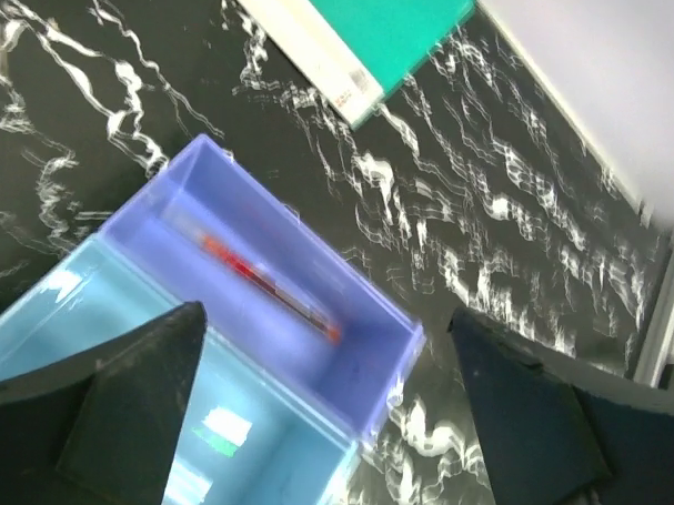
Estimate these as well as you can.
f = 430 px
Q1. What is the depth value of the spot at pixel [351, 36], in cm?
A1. 37.0 cm

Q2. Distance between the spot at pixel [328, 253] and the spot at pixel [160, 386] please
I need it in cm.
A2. 14.5 cm

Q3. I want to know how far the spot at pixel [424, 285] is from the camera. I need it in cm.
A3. 36.1 cm

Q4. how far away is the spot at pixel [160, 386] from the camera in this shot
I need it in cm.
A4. 11.1 cm

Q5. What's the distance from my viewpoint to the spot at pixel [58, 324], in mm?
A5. 236 mm

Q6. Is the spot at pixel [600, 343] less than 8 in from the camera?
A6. No

